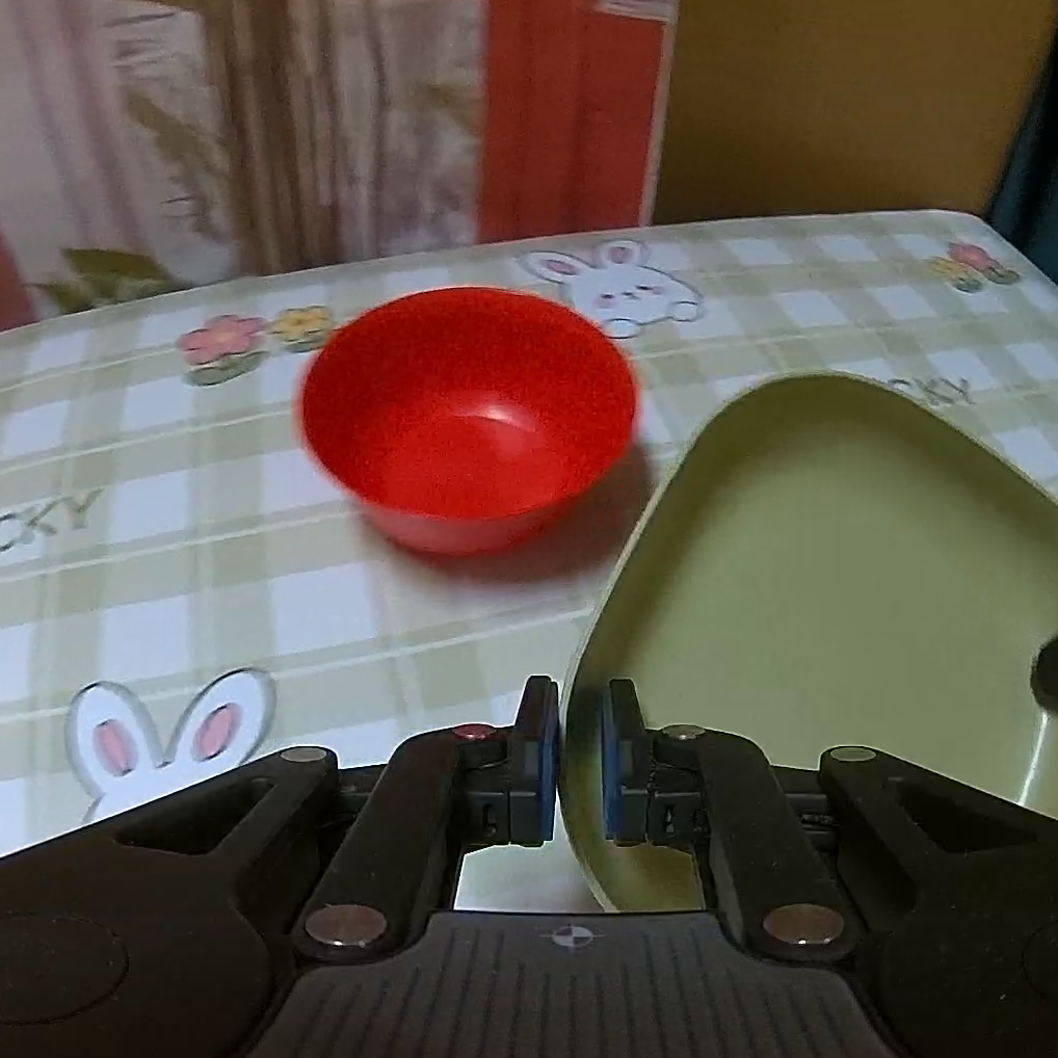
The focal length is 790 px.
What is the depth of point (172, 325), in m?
0.34
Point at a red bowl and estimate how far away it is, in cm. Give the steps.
Location: (465, 412)
Edge pixels: (359, 501), (573, 313)
Size in pixels = √((573 − 359)² + (501 − 313)²) = 285 px
True size ≈ 10.1 cm
Depth = focal length × true size / size in pixels = 790 × 10.1 / 285 = 28.0 cm
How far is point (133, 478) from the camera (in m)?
0.28
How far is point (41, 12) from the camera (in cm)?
23.3
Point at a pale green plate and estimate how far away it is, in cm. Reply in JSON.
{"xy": [840, 571], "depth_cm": 20.3}
